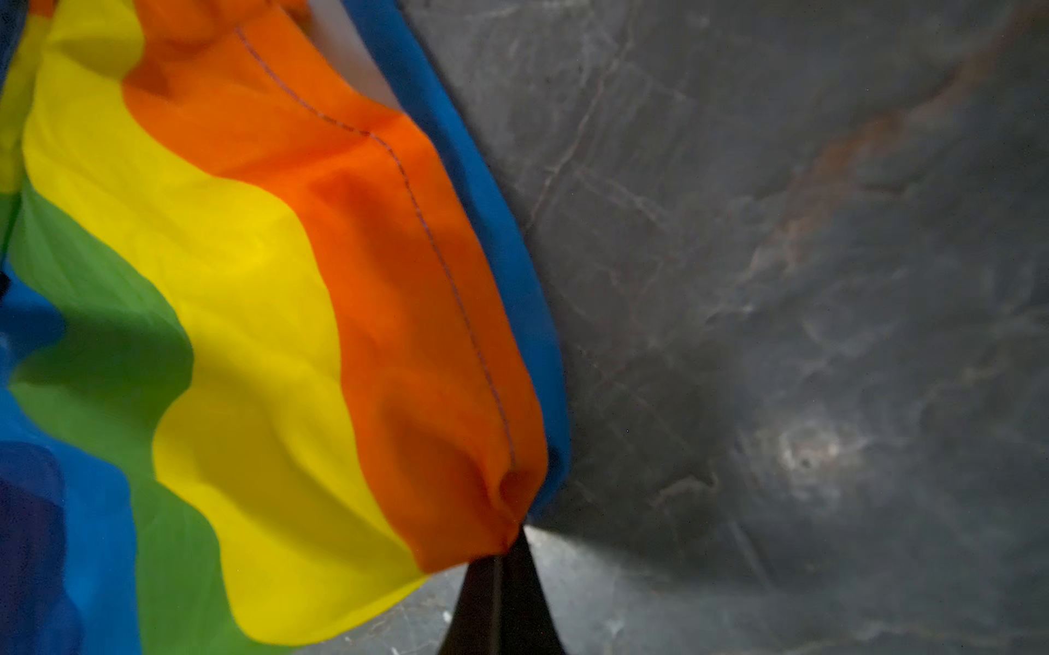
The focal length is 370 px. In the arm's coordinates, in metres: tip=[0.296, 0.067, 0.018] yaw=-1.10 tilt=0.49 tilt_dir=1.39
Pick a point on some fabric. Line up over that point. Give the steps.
Fabric: at (264, 317)
Spot straight below the gripper: (514, 516)
Error right in the picture ≈ -0.064 m
Error up in the picture ≈ 0.051 m
Picture right, in the arm's axes = (cos(yaw), sin(yaw)) = (cos(-1.10), sin(-1.10)) = (0.454, -0.891)
Picture up, in the arm's axes = (-sin(yaw), cos(yaw)) = (0.891, 0.454)
Move = error right · picture right + error up · picture up = -0.064 · (0.454, -0.891) + 0.051 · (0.891, 0.454) = (0.016, 0.080) m
Goal = tip + move = (0.296, 0.067) + (0.016, 0.080) = (0.312, 0.147) m
Distance to move = √(0.016² + 0.080²) = 0.082 m
Lined up to begin with (within 0.02 m)? 0.082 ≥ 0.02, so no
